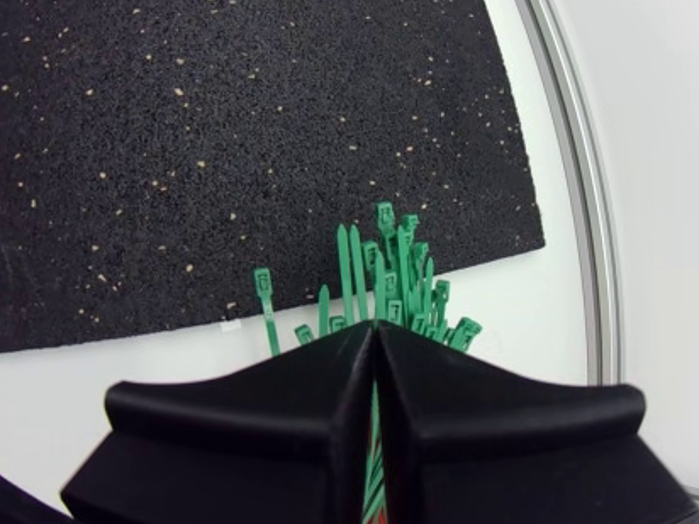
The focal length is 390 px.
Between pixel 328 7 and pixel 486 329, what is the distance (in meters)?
0.33

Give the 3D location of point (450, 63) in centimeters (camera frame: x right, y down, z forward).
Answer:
(9.6, -19.1, 32.8)

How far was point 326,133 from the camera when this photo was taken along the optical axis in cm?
28.2

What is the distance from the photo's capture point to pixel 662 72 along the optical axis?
28.0cm

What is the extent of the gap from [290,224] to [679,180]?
40.2 cm

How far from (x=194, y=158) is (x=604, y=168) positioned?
441 millimetres

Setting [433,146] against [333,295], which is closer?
[333,295]

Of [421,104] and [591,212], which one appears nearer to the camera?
[421,104]

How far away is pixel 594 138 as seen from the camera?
0.38 m

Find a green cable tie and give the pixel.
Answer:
[374,434]

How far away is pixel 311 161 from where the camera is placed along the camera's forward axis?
27.7cm

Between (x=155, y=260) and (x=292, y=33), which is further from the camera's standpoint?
(x=292, y=33)

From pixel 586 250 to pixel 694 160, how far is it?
6.84 inches

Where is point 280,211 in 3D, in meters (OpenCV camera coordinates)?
(-0.049, -0.035, 0.268)

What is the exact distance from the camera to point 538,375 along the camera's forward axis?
0.38m

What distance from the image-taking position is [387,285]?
0.675 ft

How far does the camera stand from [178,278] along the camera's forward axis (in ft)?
0.79

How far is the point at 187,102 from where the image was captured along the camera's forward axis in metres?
0.24
